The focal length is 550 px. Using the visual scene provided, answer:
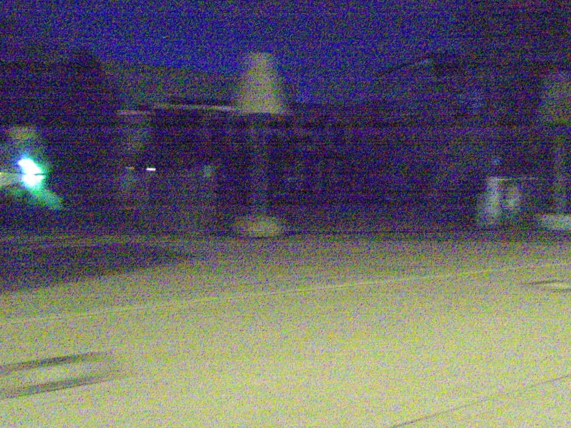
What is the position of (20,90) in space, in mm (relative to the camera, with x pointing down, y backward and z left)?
(-4475, -20157, 9977)

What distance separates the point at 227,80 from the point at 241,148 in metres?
32.7

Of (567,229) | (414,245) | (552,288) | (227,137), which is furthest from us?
(227,137)

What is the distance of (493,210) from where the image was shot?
64.0ft

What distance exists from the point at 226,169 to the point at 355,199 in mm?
10320

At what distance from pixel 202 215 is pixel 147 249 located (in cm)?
520

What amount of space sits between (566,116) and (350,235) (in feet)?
28.8

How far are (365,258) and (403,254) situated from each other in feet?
3.63

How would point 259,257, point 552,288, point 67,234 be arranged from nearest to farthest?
1. point 552,288
2. point 259,257
3. point 67,234

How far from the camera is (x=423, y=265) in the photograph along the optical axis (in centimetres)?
987

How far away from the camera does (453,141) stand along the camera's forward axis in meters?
31.9

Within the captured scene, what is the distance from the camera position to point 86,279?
8.28 m

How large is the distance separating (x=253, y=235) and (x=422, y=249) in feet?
16.3

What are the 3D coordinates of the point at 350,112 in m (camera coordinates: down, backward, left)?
(-8.44, -46.73, -5.62)

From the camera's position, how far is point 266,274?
28.7 ft

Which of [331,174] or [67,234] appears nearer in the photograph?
[67,234]

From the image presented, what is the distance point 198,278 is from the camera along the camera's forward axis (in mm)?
8233

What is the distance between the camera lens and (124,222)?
2008 cm

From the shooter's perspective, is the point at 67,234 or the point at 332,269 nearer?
the point at 332,269

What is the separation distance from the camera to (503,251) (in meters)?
12.3

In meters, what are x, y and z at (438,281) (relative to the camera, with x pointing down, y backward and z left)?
(0.98, -8.41, -2.32)

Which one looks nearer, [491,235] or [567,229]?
[491,235]

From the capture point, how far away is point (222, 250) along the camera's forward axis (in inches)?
472
